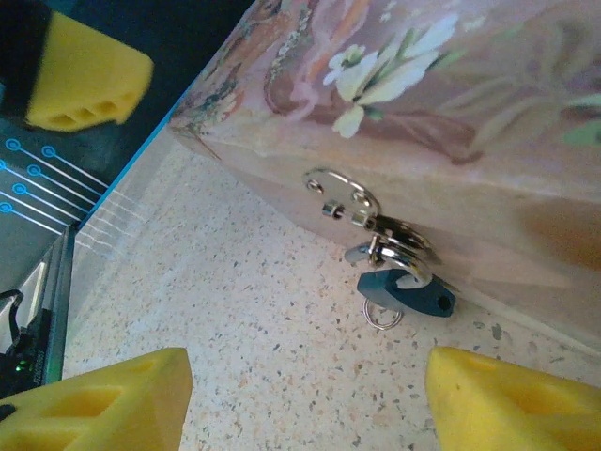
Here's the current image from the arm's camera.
How far away from the viewer does the surface at (349, 74) sit? Answer in centimetres. Return JSON.
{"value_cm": 8.7}
How far does the surface at (441, 315) sit from the surface at (202, 373)? Answer in centimetres. Return JSON.
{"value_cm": 13.8}
How far away from the viewer does the surface at (494, 415) sit? Answer in centimetres. Return JSON.
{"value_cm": 6.2}
Of the surface at (202, 373) and the surface at (451, 429), which one is farther from the camera? Return JSON.
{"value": "surface at (202, 373)"}
The surface at (441, 315) or the surface at (72, 384), farther from camera? Return JSON.
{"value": "surface at (441, 315)"}
Guess how far the surface at (8, 193) is from the lens. Answer in centimetres. Return JSON.
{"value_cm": 55.2}
